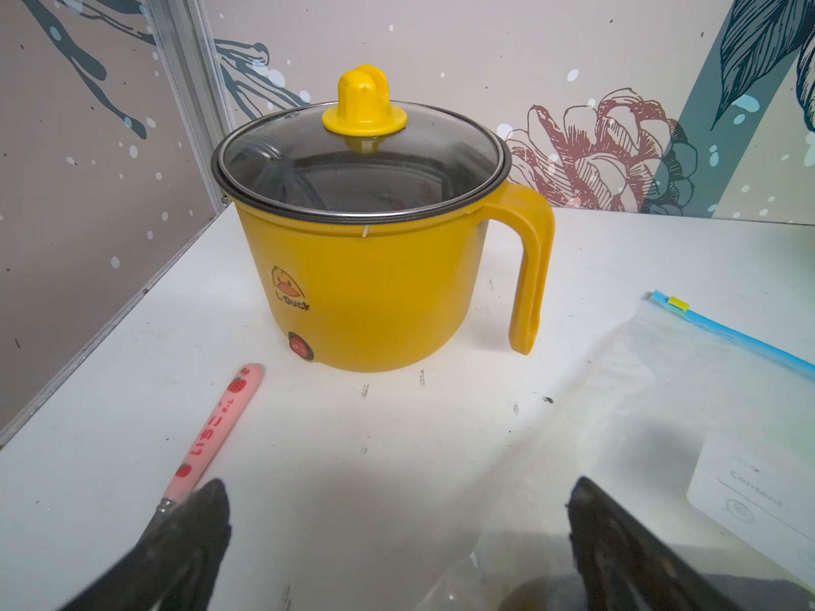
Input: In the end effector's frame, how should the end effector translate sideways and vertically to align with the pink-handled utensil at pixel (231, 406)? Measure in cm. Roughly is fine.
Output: Left by 10 centimetres / down by 6 centimetres.
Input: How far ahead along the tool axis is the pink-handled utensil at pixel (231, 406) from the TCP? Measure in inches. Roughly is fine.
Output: ~4 inches.
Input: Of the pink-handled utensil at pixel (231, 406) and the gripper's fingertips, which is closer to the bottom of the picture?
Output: The gripper's fingertips.
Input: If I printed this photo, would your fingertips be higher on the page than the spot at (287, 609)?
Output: Yes.
